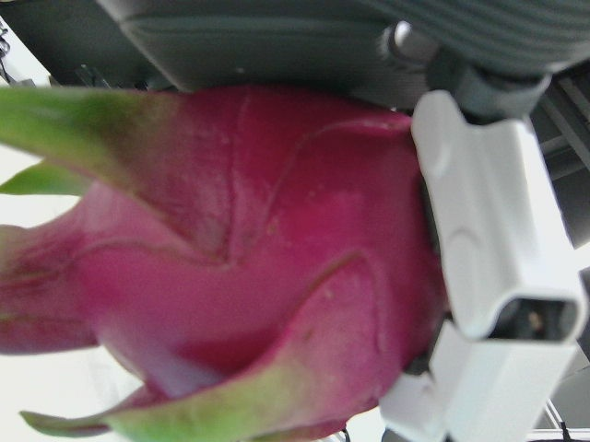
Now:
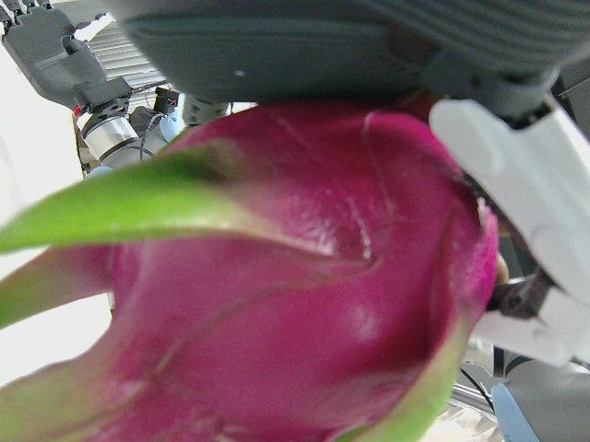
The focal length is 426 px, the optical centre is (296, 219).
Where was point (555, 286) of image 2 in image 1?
on the gripper
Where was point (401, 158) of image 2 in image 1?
moved
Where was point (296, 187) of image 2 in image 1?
moved
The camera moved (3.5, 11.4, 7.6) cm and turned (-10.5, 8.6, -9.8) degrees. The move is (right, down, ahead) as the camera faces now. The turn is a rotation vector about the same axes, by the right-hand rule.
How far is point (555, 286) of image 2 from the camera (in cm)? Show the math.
Match in image 1: it moves with the camera, so can't triangulate
Depth ~ 8.6 cm
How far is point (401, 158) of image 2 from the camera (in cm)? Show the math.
Match in image 1: it moved, so can't triangulate
Depth ~ 9.2 cm
